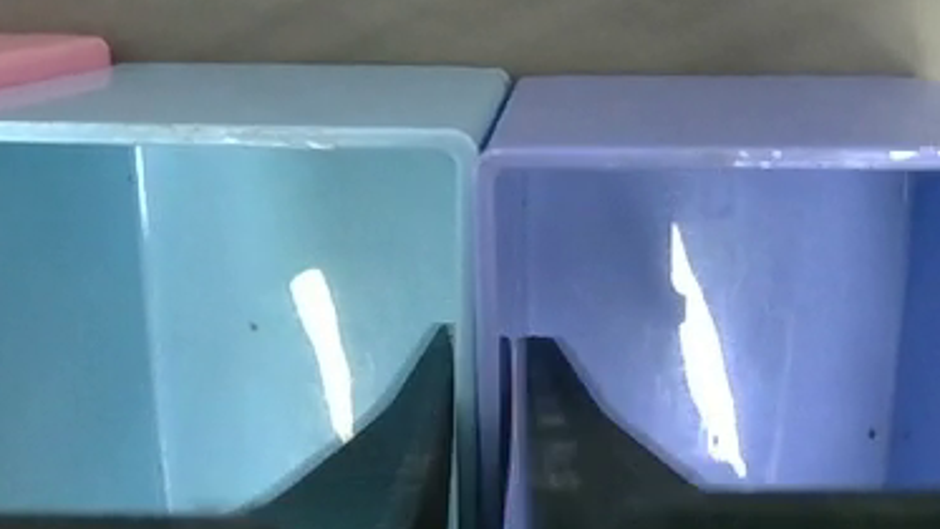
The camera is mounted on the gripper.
the purple bin at (810, 283) lateral offset from the jaws (millimeters; use signs: + is right) = 58
the light blue bin at (149, 283) lateral offset from the jaws (millimeters; count right as positive) = -69
fingertip approach distance the purple bin at (810, 283) (millimeters) = 28
gripper advance to level with the light blue bin at (149, 283) (millimeters) = 35
